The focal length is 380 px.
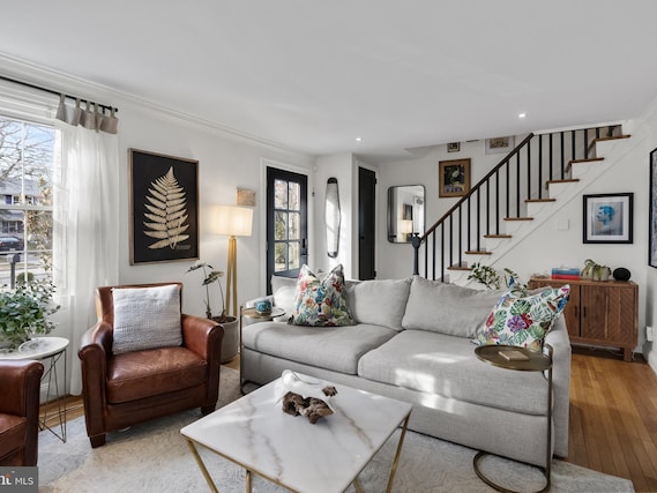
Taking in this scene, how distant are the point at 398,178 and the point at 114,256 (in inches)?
172

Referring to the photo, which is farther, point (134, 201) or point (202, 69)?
point (134, 201)

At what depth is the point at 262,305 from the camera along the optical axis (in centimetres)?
315

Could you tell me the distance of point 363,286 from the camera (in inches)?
129

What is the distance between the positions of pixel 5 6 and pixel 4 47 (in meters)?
0.60

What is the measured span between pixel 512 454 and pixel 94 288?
3080mm

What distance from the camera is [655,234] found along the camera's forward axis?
3.37 metres

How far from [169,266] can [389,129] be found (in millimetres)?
2728

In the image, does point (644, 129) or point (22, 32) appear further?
point (644, 129)

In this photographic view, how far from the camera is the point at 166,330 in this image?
108 inches

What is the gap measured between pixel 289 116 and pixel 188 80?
108 cm

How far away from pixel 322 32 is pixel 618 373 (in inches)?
145

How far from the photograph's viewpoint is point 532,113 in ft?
11.9

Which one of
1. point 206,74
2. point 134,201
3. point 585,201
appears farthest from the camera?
point 585,201

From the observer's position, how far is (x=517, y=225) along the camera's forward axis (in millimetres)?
4531

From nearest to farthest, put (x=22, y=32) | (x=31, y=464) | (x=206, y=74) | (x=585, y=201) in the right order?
1. (x=31, y=464)
2. (x=22, y=32)
3. (x=206, y=74)
4. (x=585, y=201)

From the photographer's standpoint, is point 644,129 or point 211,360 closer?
point 211,360

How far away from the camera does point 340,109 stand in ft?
11.5

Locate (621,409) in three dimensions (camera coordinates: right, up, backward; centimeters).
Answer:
(206, -114, -267)

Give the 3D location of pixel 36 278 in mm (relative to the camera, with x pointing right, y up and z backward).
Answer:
(-2188, -242, -2840)

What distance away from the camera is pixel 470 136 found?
4.46 meters

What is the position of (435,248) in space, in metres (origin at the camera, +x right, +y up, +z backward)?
(1.61, -0.03, -5.71)

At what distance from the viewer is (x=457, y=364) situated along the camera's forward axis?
219 centimetres
